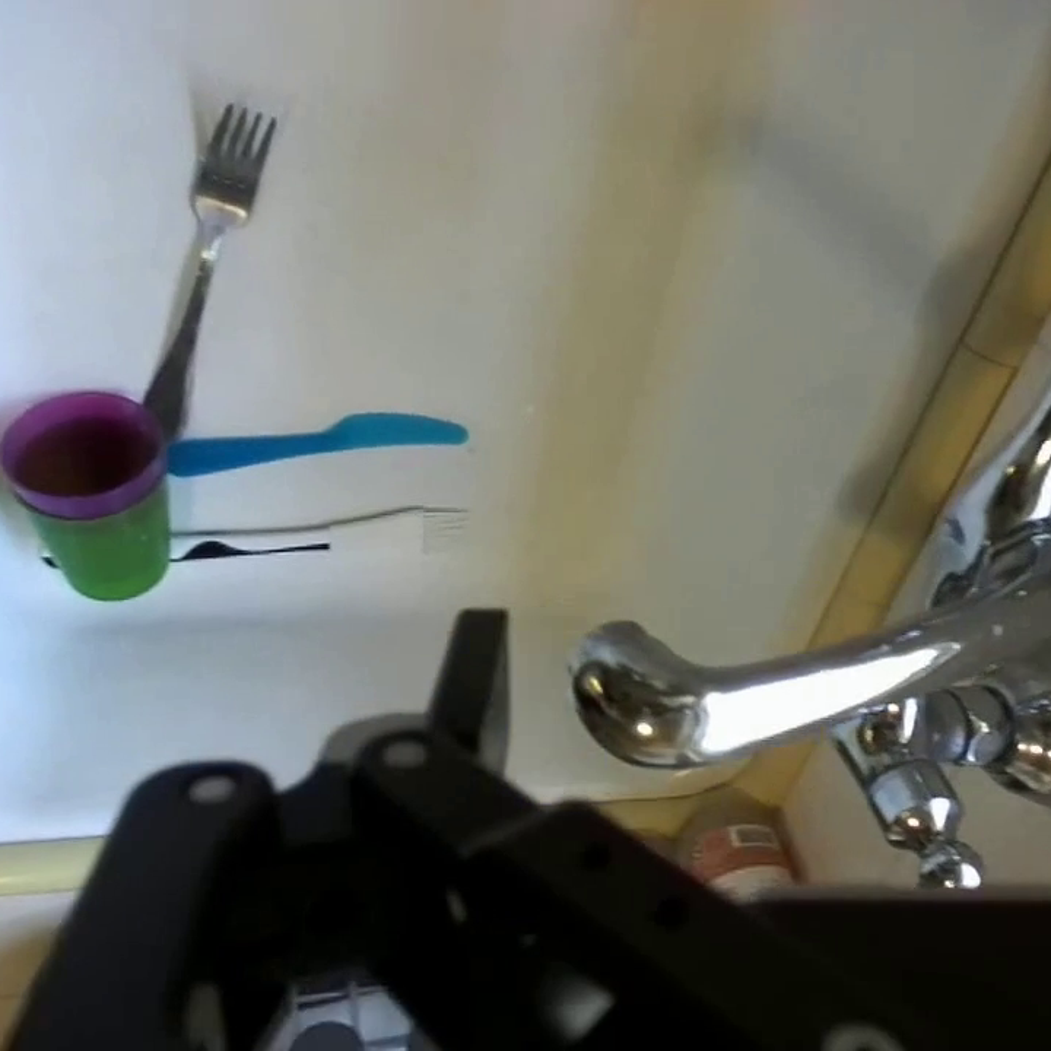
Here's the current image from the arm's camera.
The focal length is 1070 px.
### What does the purple-green cup measure lengthwise (inches)?
about 4.6 in

### distance the fork @ (226, 180) and the purple-green cup @ (83, 443)
In inches, please.
about 6.5 in

### Is the purple-green cup's width bigger than 1 in?
yes

